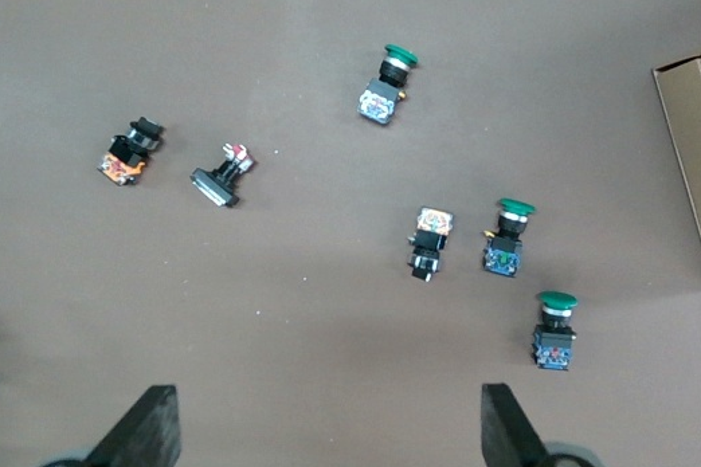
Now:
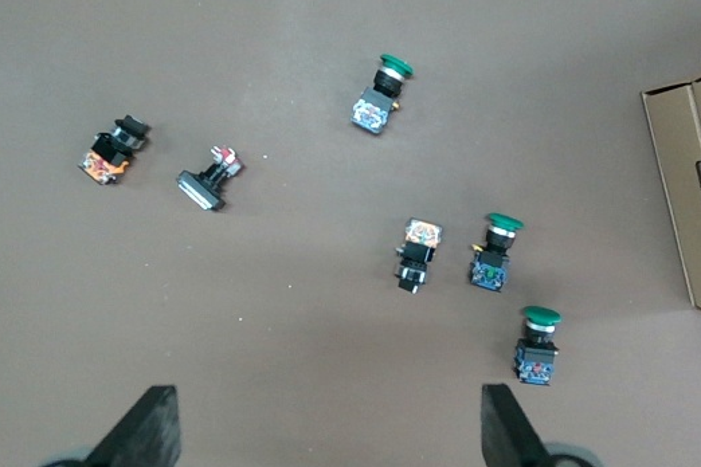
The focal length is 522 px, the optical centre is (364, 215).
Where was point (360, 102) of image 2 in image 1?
[366, 93]
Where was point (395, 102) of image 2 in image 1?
[401, 92]
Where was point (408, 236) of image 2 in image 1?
[420, 225]
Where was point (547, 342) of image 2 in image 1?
[564, 327]
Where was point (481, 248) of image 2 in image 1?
[493, 234]
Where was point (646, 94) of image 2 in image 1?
[657, 71]
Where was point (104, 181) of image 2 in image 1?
[122, 182]
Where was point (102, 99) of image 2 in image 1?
[117, 102]
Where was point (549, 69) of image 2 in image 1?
[556, 50]
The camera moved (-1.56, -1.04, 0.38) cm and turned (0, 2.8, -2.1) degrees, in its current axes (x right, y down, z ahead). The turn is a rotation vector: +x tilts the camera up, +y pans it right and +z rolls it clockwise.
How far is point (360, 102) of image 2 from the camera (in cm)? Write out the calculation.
In image 1: (366, 93)
Lens distortion: small
With the camera's turn undone = (366, 93) rotated by (0, -2.8, 2.1) degrees = (345, 93)
Disparity in x = 345 − 360 = -15 px
Pixels from centre = 345 − 364 = -19 px
Depth = (focal length × move right − pixels from centre × move ahead) ÷ disparity = (522 × (-1.56) − (-19) × 0.38) ÷ (-15) = (-814.32 − (-7.22)) ÷ (-15) = -807.1 ÷ (-15) = 53.8 cm
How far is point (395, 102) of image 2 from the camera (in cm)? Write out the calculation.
In image 1: (401, 92)
Lens distortion: small
With the camera's turn undone = (401, 92) rotated by (0, -2.8, 2.1) degrees = (380, 93)
Disparity in x = 380 − 395 = -15 px
Pixels from centre = 380 − 364 = 16 px
Depth = (focal length × move right − pixels from centre × move ahead) ÷ disparity = (522 × (-1.56) − 16 × 0.38) ÷ (-15) = (-814.32 − 6.08) ÷ (-15) = -820.4 ÷ (-15) = 54.7 cm
